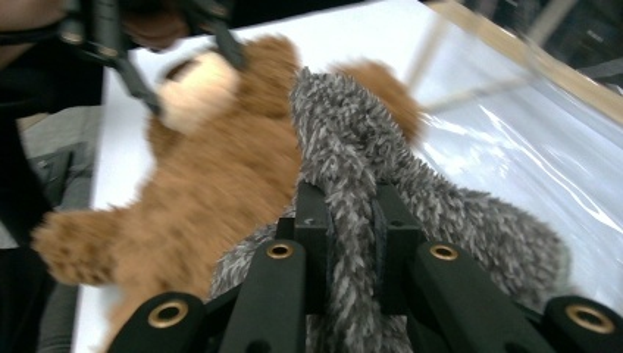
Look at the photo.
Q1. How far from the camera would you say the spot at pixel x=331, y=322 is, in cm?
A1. 7.4

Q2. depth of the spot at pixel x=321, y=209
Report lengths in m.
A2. 0.082

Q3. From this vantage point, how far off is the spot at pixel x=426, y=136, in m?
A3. 0.325

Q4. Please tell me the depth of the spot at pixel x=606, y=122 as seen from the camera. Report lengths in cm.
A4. 32.6

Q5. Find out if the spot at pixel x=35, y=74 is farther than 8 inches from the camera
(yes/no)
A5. yes

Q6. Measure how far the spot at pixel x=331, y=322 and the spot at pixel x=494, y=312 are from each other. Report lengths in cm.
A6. 3.5

